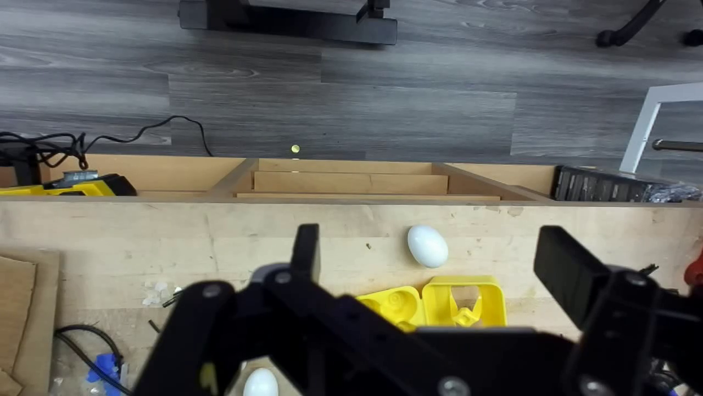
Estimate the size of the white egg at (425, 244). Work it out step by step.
Physical size ≈ 6.0 cm
Endpoints: (410, 229), (443, 262)
Size in the image = sqrt((443 - 410)^2 + (262 - 229)^2) = 47 px
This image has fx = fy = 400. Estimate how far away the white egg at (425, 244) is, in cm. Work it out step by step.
Distance = focal length * physical size / size in the image = 400 * 6.0 / 47 = 51.1 cm
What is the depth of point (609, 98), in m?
1.73
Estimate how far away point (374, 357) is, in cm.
7.9
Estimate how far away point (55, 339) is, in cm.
50.9
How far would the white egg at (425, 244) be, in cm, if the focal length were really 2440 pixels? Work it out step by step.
Distance = focal length * physical size / size in the image = 2440 * 6.0 / 47 = 311.5 cm
